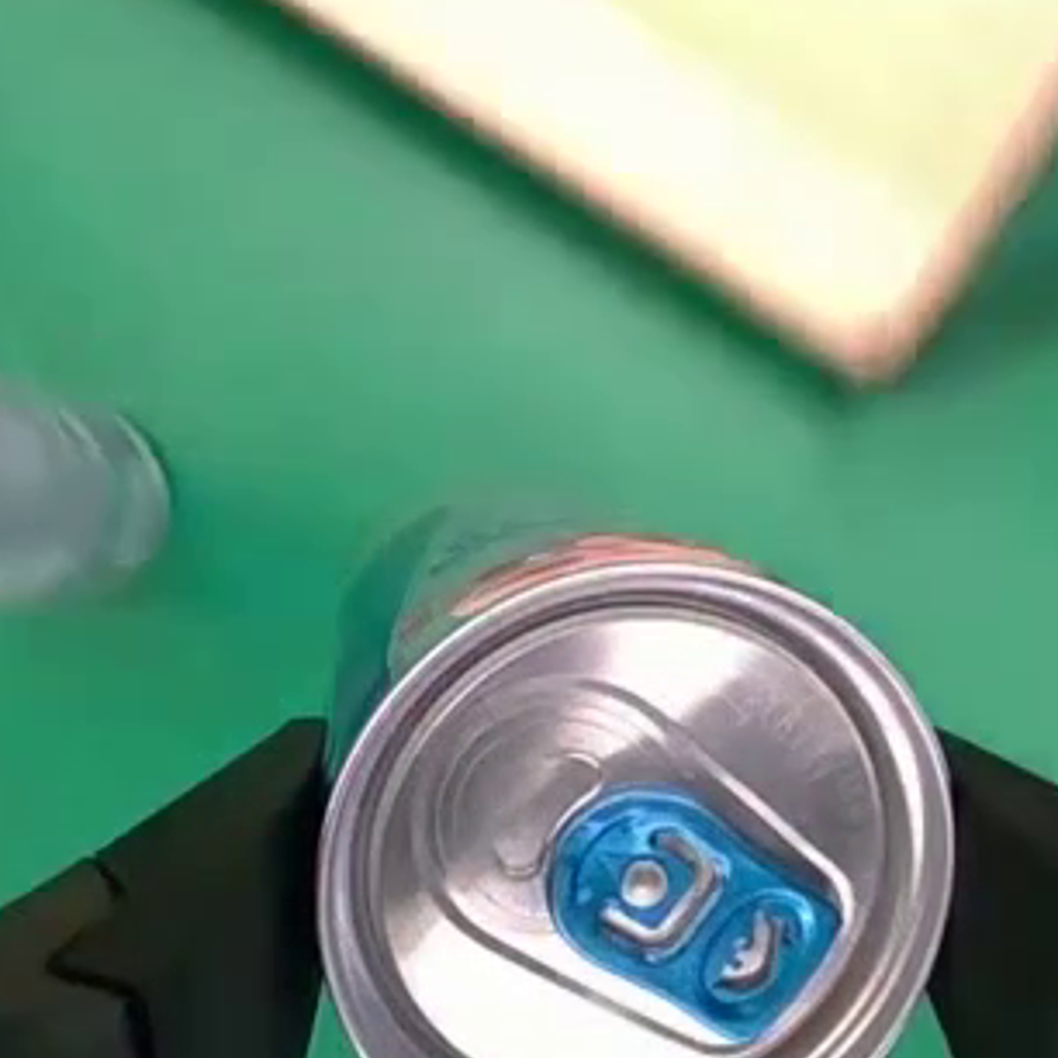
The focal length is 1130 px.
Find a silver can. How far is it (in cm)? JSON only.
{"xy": [634, 862], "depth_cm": 8.7}
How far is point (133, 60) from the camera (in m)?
0.345
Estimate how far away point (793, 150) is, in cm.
28.2
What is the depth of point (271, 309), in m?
0.344
